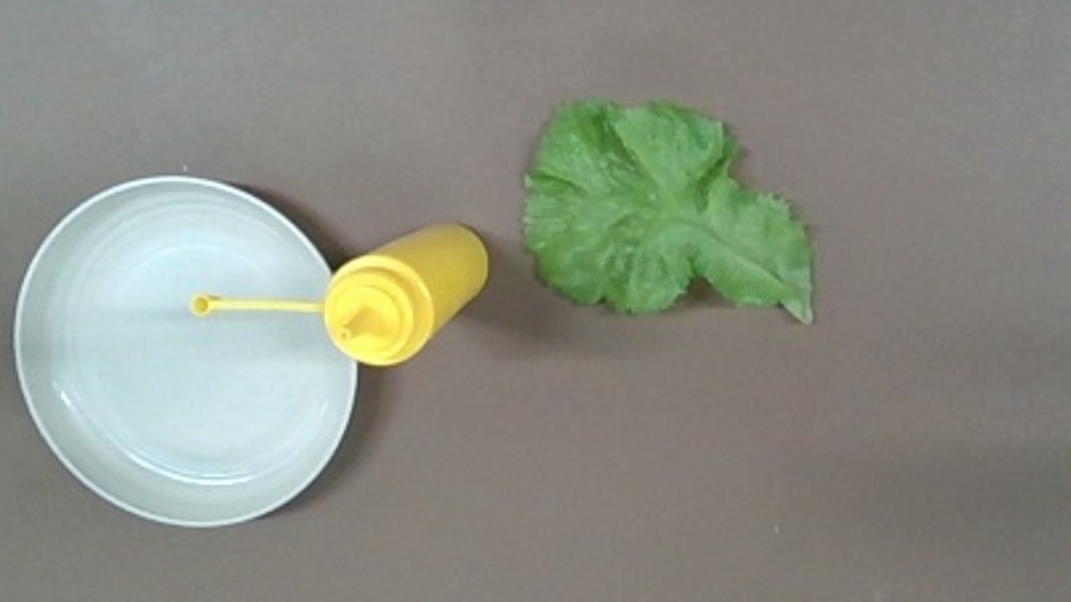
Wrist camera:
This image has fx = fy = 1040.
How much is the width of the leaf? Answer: 14.3 cm
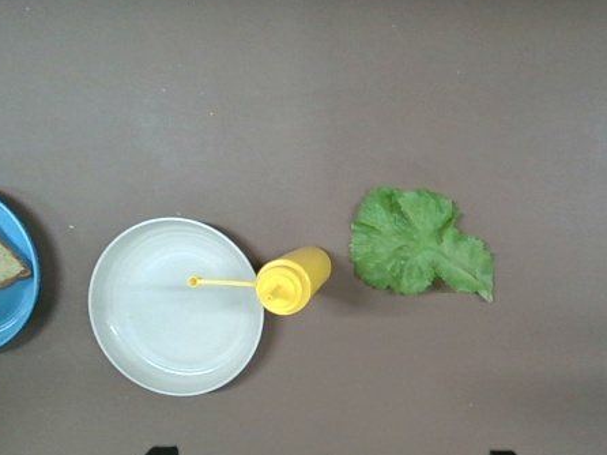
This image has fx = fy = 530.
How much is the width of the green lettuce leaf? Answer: 14.2 cm
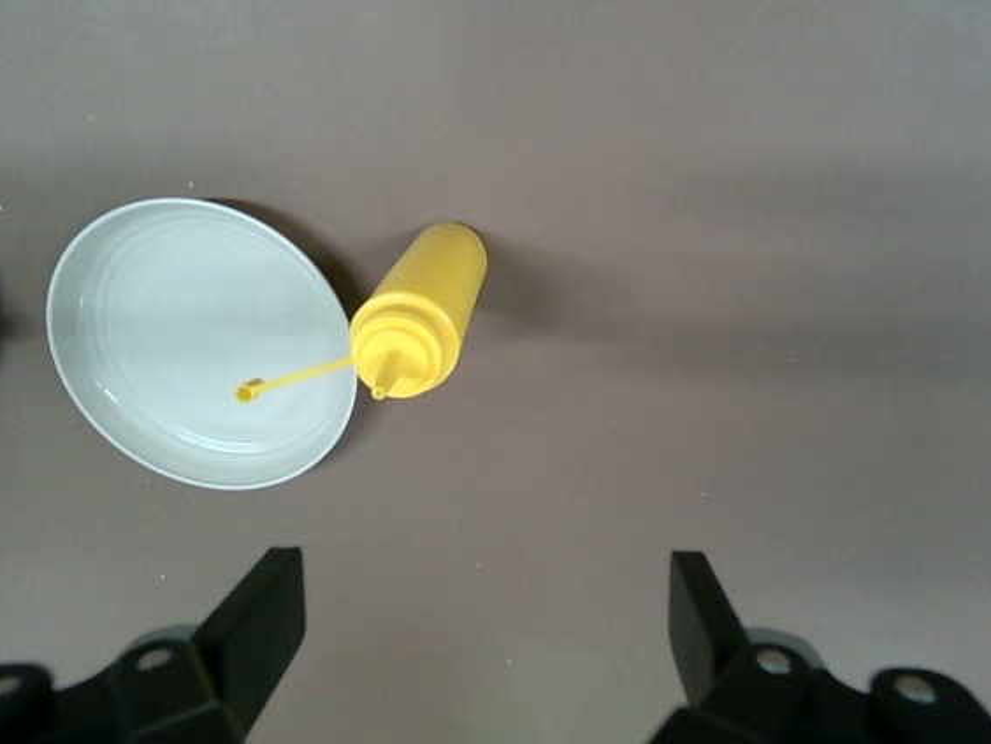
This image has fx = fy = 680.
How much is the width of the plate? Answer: 19.7 cm
